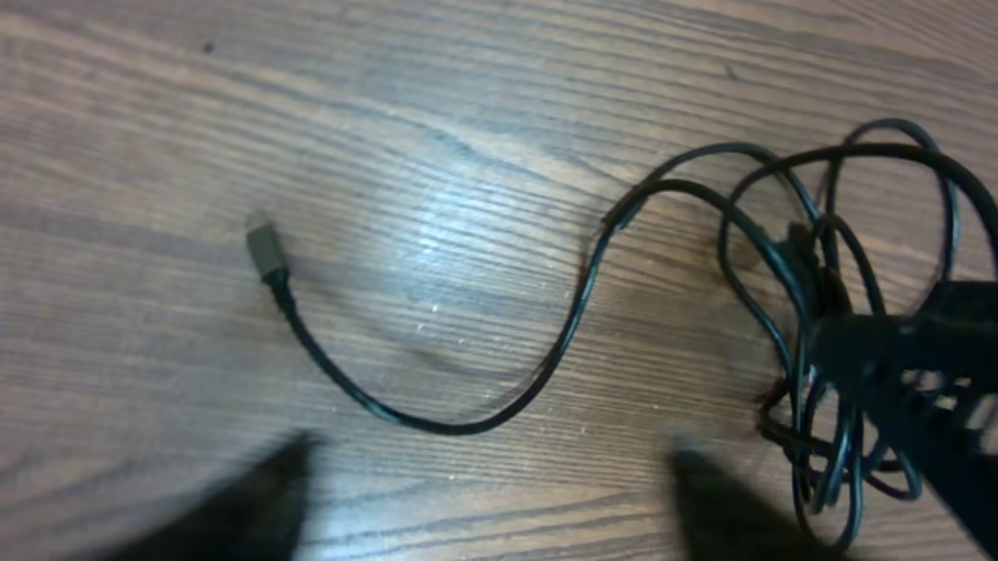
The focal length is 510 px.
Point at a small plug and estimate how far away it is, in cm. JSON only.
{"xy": [261, 239], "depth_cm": 20.6}
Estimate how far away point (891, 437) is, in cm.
12.5
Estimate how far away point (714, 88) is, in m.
0.265
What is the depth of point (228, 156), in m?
0.203
